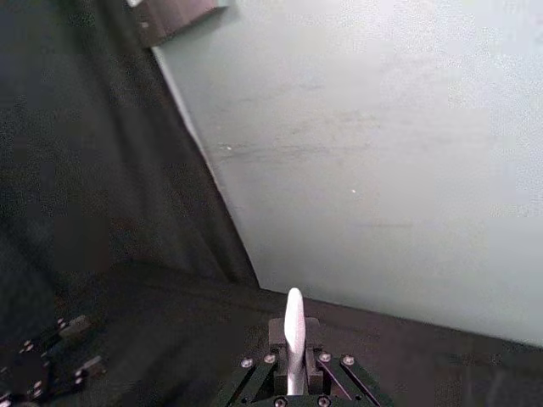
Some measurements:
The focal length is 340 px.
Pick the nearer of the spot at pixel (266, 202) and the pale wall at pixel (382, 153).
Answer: The pale wall at pixel (382, 153).
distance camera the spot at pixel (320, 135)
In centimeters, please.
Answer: 72 centimetres.
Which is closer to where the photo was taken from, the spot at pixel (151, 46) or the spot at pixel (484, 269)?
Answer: The spot at pixel (484, 269).
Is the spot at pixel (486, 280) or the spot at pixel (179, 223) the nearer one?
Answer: The spot at pixel (486, 280).
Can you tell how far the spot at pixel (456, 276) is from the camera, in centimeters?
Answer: 71 centimetres.
